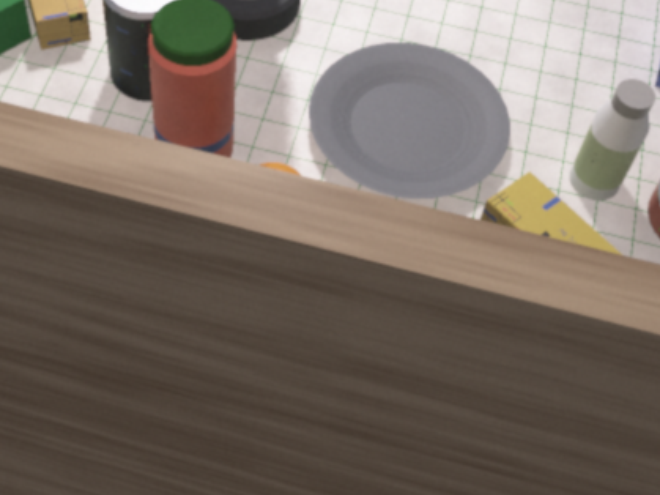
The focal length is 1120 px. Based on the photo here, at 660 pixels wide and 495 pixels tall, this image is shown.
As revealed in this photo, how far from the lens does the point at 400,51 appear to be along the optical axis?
1.014 meters

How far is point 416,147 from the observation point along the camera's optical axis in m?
0.968

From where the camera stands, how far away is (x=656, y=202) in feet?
3.059

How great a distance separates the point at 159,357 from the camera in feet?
1.142

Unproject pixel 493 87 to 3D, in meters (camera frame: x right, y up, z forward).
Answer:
(0.144, 0.141, 0.997)

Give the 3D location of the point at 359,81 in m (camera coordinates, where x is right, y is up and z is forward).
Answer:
(0.026, 0.148, 0.997)

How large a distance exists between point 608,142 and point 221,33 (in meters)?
0.318

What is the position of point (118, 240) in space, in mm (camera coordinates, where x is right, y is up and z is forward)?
(-56, 2, 297)

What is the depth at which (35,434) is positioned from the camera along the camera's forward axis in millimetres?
431

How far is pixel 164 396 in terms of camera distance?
371mm

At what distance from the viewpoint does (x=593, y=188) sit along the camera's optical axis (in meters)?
0.947

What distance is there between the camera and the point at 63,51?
998 mm

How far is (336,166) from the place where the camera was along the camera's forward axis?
3.065 feet
